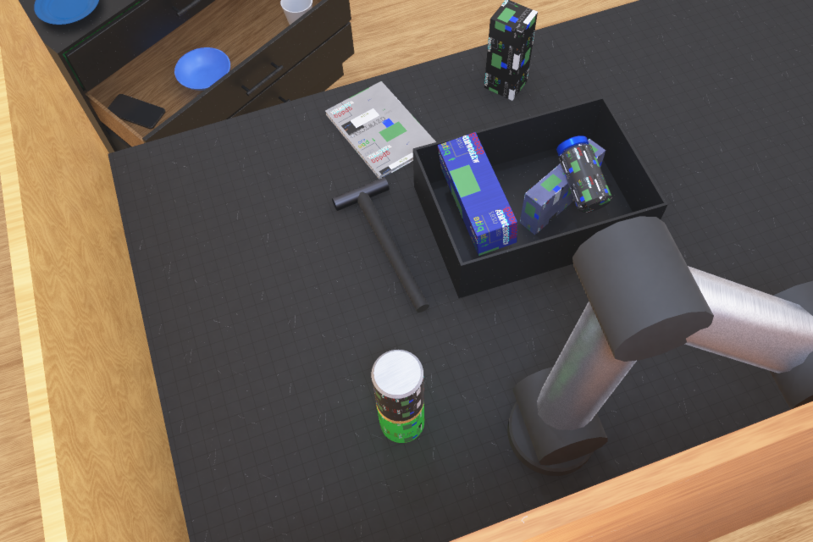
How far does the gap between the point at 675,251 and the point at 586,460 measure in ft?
1.66

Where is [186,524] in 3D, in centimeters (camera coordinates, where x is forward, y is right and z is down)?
(120.1, -34.5, 39.8)

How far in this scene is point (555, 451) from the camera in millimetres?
1117

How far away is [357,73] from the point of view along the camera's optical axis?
2.62m

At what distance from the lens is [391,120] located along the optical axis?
157.0cm

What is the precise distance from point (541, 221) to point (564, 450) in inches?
17.98

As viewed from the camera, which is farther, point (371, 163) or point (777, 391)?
point (371, 163)

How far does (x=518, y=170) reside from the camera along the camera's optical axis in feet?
4.96

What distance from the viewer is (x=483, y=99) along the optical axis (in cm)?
160.6

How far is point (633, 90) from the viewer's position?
1.61 metres

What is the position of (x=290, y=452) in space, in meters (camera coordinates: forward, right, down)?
(1.252, -0.189, 0.297)

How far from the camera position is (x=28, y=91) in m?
1.11

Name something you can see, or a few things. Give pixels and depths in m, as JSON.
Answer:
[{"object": "can", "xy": [398, 384], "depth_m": 1.071}, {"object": "book", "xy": [379, 129], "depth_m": 1.560}]

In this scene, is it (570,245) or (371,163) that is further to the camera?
(371,163)

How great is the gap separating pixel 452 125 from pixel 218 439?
77.0 cm

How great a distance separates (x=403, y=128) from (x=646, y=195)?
1.637 ft

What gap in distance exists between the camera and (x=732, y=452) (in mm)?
646

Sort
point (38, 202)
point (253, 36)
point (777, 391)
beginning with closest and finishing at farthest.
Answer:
point (38, 202), point (777, 391), point (253, 36)
